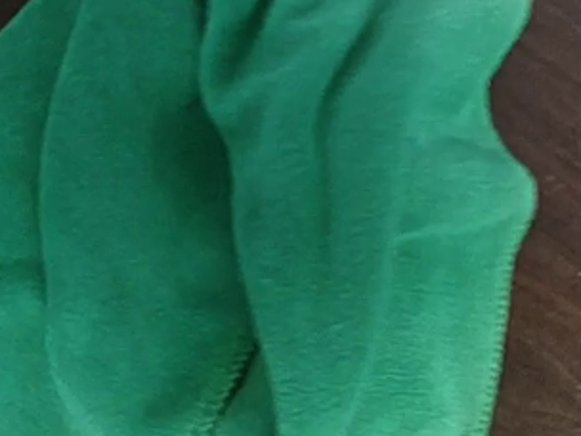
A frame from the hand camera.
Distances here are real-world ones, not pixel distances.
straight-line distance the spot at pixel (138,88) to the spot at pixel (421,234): 11.3 cm.
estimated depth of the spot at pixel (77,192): 20.2 cm.
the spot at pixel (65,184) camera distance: 20.2 cm.
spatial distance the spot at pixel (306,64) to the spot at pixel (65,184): 8.7 cm.
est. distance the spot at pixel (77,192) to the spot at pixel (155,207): 2.6 cm.
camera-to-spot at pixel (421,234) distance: 23.2 cm.
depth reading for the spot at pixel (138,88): 20.8 cm.
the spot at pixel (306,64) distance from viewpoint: 19.2 cm.
